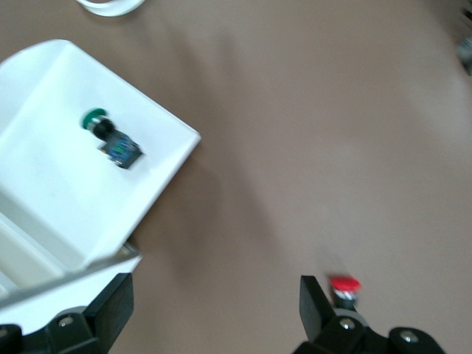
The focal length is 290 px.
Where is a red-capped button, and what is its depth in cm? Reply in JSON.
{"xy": [343, 283], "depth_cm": 38.2}
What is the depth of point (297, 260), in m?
0.42
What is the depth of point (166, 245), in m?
0.45
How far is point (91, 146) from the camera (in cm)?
40.6
